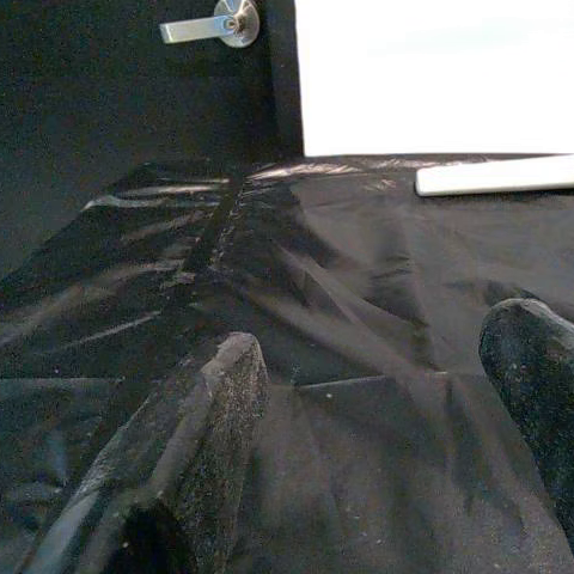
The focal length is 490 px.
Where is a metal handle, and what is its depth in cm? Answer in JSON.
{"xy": [234, 23], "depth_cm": 59.5}
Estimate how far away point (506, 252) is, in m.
0.375
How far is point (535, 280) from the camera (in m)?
0.342
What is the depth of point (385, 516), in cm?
20.2
